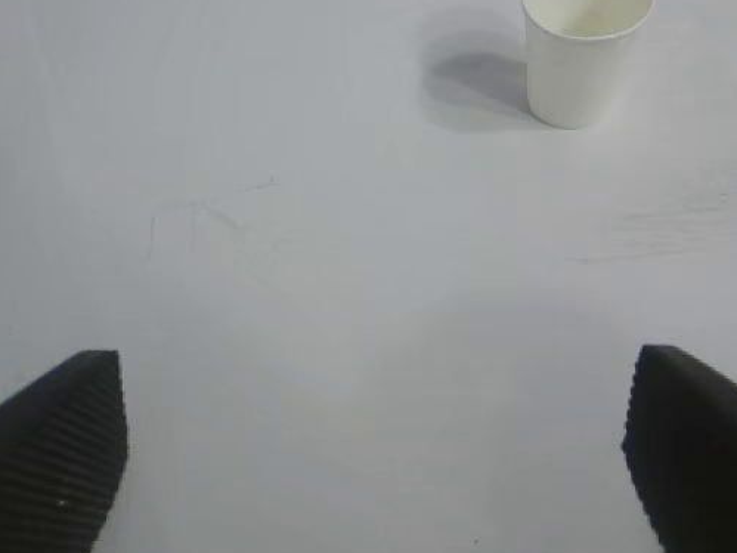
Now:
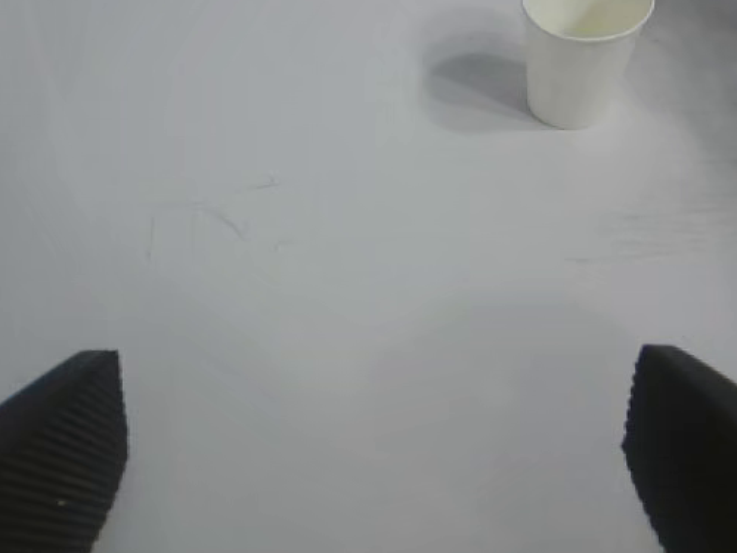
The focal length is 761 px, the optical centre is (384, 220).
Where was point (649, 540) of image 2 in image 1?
[648, 540]
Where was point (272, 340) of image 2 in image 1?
[272, 341]
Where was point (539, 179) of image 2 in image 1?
[541, 179]
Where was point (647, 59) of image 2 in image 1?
[649, 59]
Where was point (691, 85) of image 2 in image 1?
[693, 84]
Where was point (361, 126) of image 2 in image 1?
[361, 126]
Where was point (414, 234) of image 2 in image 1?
[414, 234]
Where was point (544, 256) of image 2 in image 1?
[545, 256]
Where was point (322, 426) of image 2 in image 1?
[322, 427]
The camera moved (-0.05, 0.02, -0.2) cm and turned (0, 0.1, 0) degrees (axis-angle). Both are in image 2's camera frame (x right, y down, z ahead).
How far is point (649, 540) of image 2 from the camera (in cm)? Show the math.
Same point in image 1: (648, 540)
Lens distortion: small
Without the rotation = (648, 540) rotated by (0, -0.1, 0) degrees = (647, 540)
Shift in x = 647 - 649 = -2 px, too small to triangulate
Depth ≈ 33.2 cm
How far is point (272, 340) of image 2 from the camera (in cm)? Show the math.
Same point in image 1: (272, 341)
Lens distortion: small
Without the rotation = (272, 341) rotated by (0, -0.1, 0) degrees = (271, 341)
Shift in x = 271 - 272 = -1 px, too small to triangulate
Depth ≈ 40.8 cm
